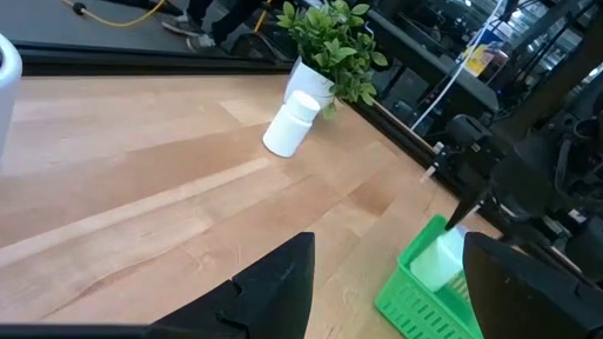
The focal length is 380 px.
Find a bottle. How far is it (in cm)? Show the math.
Location: (288, 128)
Edges: (273, 152), (309, 96)
Size in pixels = sqrt((309 - 273)^2 + (152 - 96)^2) = 67 px
Actual size: about 7.8 cm
Depth = focal length * actual size / size in pixels = 380 * 7.8 / 67 = 44.2 cm
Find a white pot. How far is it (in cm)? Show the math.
Location: (307, 81)
Edges: (289, 79), (331, 87)
Size in pixels = sqrt((331 - 289)^2 + (87 - 79)^2) = 43 px
Actual size: about 6.4 cm
Depth = focal length * actual size / size in pixels = 380 * 6.4 / 43 = 56.6 cm
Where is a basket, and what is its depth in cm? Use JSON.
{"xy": [431, 316], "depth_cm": 30.8}
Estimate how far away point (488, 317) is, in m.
0.088
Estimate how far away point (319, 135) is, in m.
0.571
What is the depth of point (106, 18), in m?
2.080
